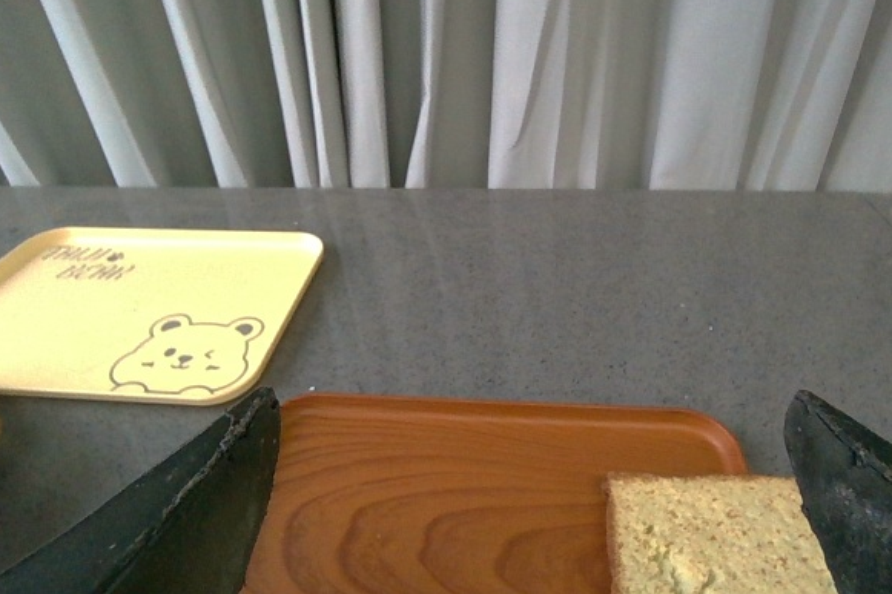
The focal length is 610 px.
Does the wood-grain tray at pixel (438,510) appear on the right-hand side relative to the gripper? No.
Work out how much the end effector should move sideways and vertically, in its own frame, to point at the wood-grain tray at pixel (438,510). Aligning the claw with the wood-grain tray at pixel (438,510) in gripper coordinates takes 0.034 meters left and 0.226 meters down.
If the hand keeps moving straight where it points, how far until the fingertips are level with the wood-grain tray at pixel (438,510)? The wood-grain tray at pixel (438,510) is 0.159 meters ahead.
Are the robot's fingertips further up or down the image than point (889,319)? The robot's fingertips are further down in the image.
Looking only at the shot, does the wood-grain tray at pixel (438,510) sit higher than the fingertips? No.
